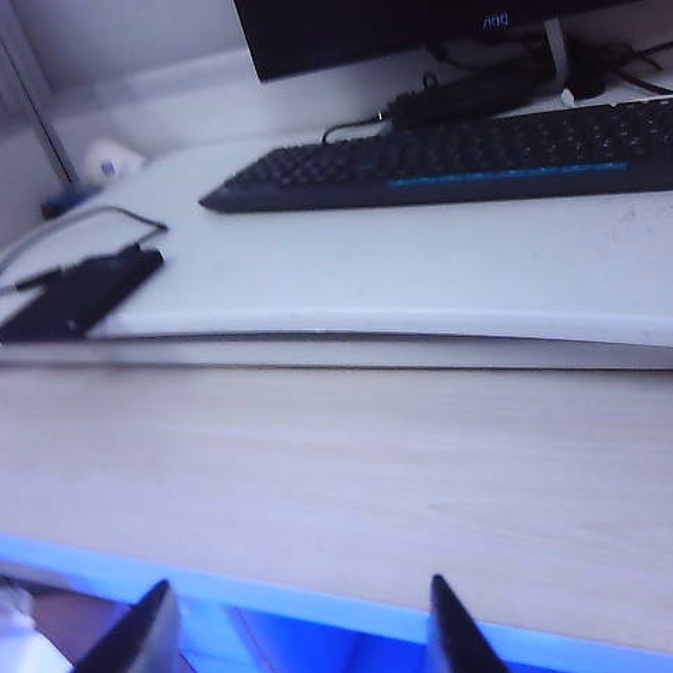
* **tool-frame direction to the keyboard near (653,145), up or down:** down
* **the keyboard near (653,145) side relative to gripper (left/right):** right
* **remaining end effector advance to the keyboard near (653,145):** 378 mm
